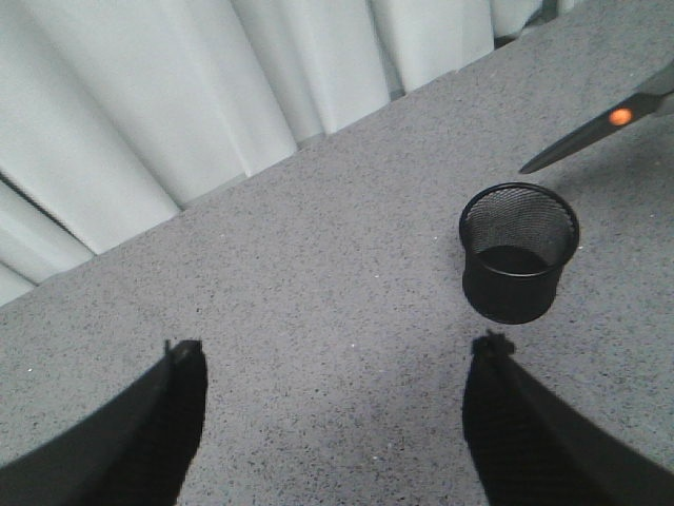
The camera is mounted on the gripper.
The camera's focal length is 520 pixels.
Q: How much do the fingers need to go left or right to get in line with the scissors?
A: 193 millimeters right.
Q: Report the scissors's offset above or below the gripper's aim line in the end effector's frame.
A: 37 millimeters up.
Q: What's the approach distance from the fingertips to the scissors?
A: 223 millimeters.
